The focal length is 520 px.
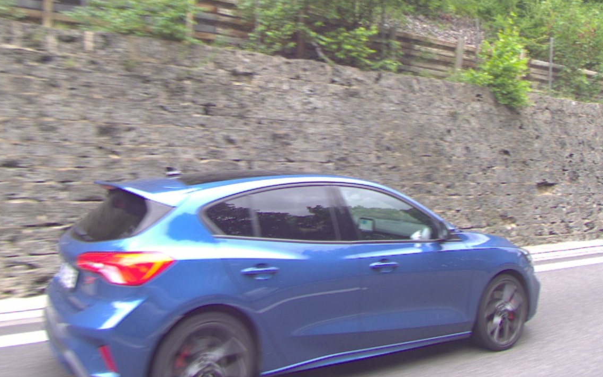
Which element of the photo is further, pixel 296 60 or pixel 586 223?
pixel 586 223

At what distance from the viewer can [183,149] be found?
6.84 meters

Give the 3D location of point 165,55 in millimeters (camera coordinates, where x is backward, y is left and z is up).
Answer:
(-6860, 1827, 1707)

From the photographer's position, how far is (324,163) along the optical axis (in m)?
8.01

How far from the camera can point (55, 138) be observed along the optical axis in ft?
19.5

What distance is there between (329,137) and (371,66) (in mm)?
1768

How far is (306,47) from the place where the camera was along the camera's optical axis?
30.4ft

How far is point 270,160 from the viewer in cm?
750

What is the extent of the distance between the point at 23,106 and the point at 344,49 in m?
5.32

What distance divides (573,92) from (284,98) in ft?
31.4

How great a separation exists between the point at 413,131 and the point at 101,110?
527 cm

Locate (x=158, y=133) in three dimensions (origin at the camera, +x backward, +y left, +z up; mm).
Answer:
(-6643, 1858, 683)

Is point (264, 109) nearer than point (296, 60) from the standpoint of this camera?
Yes

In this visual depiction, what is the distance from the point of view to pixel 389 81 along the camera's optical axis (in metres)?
9.11

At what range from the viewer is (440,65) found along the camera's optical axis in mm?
10786

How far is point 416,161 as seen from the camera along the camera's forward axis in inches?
357

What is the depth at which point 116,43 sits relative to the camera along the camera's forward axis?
656cm

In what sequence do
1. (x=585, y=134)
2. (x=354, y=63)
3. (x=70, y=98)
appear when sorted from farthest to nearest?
(x=585, y=134), (x=354, y=63), (x=70, y=98)

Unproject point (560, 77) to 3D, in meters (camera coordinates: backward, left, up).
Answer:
(-13.25, -6.46, 2.69)

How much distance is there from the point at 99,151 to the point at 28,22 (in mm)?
1736

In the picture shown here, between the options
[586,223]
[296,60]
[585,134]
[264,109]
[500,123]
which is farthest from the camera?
[585,134]

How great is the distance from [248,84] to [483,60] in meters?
6.17

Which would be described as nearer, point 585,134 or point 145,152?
point 145,152
